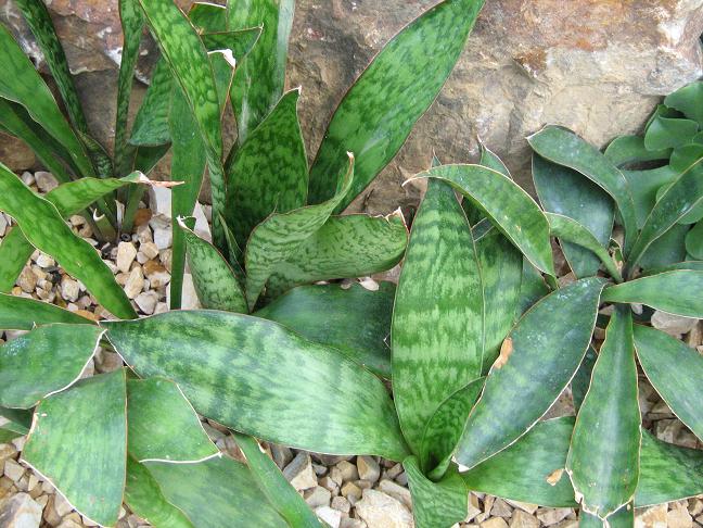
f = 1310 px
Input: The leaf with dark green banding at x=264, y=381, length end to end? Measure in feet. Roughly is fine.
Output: 1 foot
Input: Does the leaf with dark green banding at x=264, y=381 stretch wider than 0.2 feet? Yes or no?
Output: yes
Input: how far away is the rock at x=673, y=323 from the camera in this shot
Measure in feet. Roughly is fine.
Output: 4 feet
